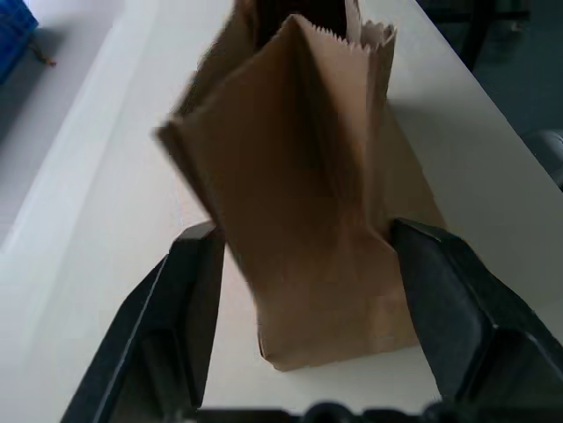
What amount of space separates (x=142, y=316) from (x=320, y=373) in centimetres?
10.9

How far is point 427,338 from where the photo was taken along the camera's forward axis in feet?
0.256

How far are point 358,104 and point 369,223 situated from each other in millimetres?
32

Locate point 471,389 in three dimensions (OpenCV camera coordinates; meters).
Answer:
(0.037, 0.034, 0.066)

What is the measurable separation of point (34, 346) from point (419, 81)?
0.325 meters

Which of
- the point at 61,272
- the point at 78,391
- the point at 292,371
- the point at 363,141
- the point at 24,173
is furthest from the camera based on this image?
the point at 24,173

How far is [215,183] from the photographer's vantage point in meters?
0.081

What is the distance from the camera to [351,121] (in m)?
0.082

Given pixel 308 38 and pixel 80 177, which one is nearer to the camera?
pixel 308 38

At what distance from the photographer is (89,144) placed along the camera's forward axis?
0.964ft

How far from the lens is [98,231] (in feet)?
0.764

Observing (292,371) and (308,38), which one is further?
(292,371)

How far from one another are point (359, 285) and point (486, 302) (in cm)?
5.3

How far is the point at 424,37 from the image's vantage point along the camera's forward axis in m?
0.323

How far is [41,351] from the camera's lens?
0.187 m

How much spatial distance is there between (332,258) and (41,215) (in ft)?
0.772

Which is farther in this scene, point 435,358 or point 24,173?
point 24,173

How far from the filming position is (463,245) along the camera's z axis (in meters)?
0.075

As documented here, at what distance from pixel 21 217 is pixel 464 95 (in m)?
0.346

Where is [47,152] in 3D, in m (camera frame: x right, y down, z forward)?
(-0.200, -0.052, 0.296)

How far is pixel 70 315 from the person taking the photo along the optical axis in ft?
0.649

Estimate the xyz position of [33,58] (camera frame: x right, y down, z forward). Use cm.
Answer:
(-29.0, -18.2, 40.6)

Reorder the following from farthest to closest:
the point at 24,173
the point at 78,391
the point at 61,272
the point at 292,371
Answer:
the point at 24,173, the point at 61,272, the point at 292,371, the point at 78,391
